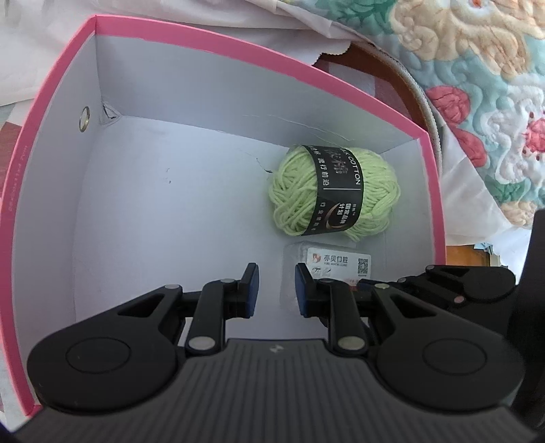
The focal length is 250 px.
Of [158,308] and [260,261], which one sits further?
[260,261]

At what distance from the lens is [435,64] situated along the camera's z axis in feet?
0.505

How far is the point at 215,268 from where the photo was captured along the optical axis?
202 mm

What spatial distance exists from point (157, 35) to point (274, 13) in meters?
0.116

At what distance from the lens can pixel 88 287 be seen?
0.149 metres

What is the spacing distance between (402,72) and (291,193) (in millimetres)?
156

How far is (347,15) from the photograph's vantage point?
0.503ft

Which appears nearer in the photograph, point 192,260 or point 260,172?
point 192,260

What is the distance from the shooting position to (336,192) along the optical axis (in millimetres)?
187

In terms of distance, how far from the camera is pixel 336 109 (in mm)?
188

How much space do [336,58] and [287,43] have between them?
0.060 m

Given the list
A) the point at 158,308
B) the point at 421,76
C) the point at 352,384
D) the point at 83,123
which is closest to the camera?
the point at 352,384

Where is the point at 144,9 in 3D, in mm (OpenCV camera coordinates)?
(-109, -168, 141)

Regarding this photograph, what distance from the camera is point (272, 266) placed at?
0.740 feet

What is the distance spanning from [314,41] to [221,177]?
0.163 meters

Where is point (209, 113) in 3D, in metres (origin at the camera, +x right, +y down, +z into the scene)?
(-0.054, -0.080, 0.196)

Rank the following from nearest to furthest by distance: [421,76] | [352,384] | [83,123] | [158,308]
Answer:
1. [352,384]
2. [158,308]
3. [83,123]
4. [421,76]

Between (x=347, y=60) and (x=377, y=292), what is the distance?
9.69 inches

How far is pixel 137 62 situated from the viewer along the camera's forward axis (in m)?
0.129

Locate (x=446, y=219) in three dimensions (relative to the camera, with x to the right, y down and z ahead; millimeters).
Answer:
(228, 13, 282)

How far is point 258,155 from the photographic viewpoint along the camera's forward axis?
23.9cm

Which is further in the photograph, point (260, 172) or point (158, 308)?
point (260, 172)

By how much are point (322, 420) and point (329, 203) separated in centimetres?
16.1
